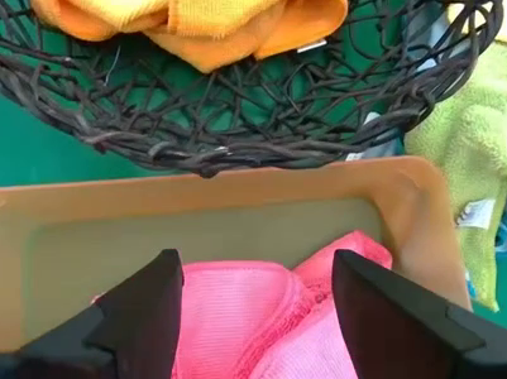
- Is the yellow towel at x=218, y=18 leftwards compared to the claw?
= yep
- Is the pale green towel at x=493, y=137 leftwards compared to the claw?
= nope
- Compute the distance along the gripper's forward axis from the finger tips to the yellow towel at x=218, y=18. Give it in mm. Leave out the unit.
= 156
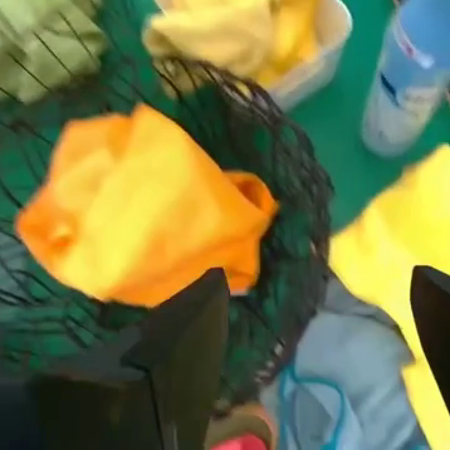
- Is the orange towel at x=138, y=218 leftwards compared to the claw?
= yep
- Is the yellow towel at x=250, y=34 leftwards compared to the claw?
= yep
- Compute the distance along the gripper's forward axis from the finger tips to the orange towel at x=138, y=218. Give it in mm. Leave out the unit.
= 185
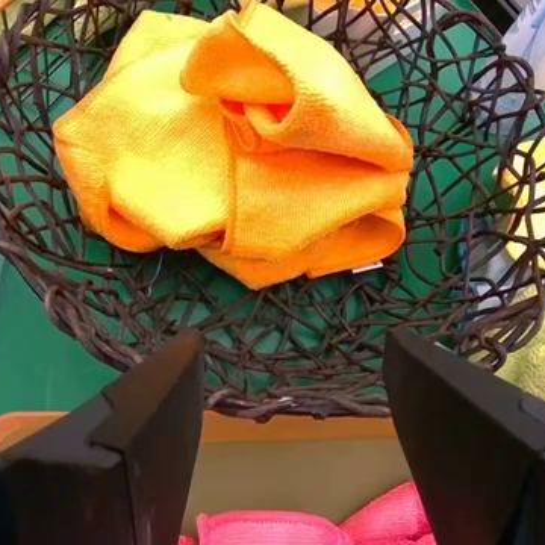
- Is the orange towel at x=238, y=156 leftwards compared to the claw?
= yep
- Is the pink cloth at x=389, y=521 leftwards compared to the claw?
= nope
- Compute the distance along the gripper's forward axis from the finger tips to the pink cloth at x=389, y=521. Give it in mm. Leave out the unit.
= 108
